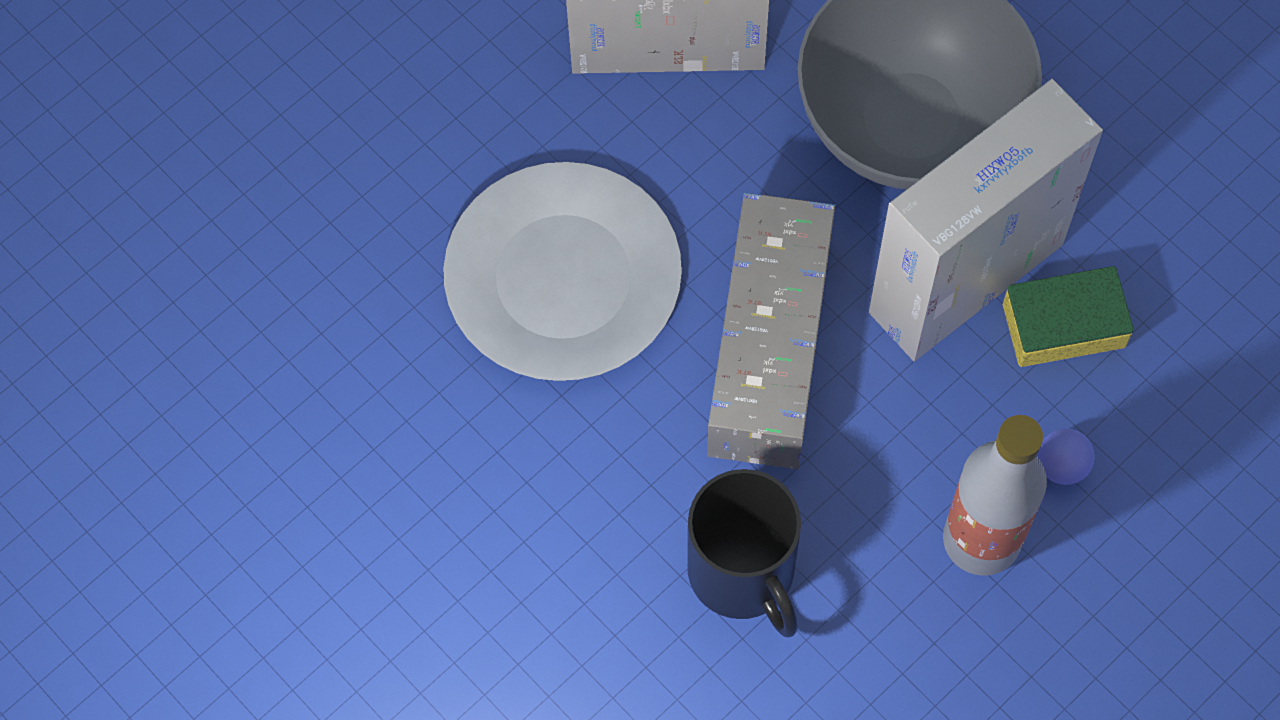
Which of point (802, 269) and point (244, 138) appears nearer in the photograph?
point (802, 269)

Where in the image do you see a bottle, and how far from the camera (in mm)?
(997, 499), 1759 mm

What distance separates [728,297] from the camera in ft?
6.270

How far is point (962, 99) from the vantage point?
2043 millimetres

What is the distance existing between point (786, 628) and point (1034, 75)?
49.2cm

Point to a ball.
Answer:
(1066, 456)

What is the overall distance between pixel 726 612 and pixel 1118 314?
0.382 m

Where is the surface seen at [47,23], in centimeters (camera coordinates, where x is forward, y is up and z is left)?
(208.7, 28.0, 49.2)

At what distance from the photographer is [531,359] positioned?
1957 millimetres

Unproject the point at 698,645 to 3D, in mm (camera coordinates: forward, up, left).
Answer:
(1885, -214, -44)

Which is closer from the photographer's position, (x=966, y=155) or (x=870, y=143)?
(x=966, y=155)

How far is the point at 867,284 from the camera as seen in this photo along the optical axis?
1.991 m

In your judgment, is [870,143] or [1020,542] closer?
[1020,542]

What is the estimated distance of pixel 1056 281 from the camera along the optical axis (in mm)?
1950

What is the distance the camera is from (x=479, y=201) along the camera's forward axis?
2.003 m

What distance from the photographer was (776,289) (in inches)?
75.30

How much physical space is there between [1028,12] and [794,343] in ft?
1.273

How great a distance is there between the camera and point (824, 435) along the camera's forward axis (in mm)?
1945

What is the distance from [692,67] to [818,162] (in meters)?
0.131
